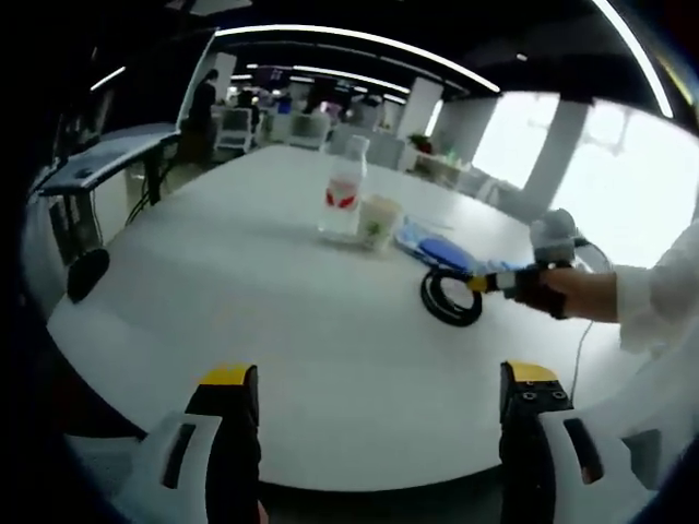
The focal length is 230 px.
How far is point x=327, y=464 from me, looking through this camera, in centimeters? Roughly 13.1 centimeters.
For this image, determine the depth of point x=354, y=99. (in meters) Roughly 2.246 meters.
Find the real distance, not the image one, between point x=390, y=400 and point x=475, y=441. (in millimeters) Roughly 105 millimeters.
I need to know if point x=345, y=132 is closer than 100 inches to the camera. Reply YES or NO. YES.
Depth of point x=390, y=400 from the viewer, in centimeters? Roughly 19.5 centimeters.
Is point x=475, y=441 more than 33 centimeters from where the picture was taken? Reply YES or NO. NO.
